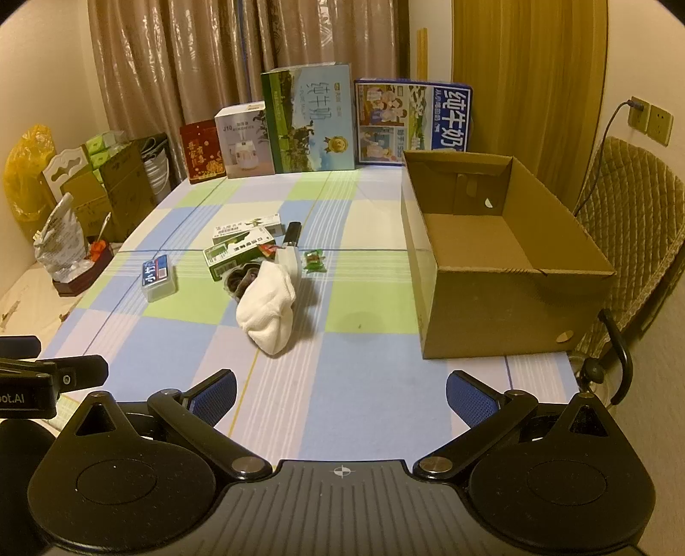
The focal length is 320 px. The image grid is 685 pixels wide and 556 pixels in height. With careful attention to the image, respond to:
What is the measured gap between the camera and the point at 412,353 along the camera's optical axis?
0.36 metres

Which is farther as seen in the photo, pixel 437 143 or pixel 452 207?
pixel 437 143

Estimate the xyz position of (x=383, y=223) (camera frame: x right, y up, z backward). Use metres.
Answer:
(0.078, 0.134, -0.572)

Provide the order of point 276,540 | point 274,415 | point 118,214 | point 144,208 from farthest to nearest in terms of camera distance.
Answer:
point 144,208
point 118,214
point 274,415
point 276,540

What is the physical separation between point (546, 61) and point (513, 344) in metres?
0.82

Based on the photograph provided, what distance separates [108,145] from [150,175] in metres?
0.30

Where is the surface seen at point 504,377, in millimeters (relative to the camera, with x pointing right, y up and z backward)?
(187, -92, -326)

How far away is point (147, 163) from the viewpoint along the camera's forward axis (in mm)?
1346

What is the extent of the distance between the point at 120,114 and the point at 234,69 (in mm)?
851

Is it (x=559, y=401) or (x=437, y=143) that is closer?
(x=559, y=401)

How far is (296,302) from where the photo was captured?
1.438 ft

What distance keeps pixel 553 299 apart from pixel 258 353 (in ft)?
1.11

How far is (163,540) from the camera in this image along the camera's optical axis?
0.03 m

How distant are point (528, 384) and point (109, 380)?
1.749 feet

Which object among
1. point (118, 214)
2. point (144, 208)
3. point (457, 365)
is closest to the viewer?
point (457, 365)

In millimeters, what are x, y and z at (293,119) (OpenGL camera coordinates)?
(-110, 415, -668)

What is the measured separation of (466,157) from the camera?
1.622ft

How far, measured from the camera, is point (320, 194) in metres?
0.67

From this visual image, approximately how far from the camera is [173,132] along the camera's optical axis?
4.820 ft

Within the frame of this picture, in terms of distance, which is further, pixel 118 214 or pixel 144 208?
pixel 144 208

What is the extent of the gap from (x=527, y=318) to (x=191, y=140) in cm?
83.0

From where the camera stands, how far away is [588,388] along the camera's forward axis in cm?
42.4

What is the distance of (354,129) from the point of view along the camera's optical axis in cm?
69.3
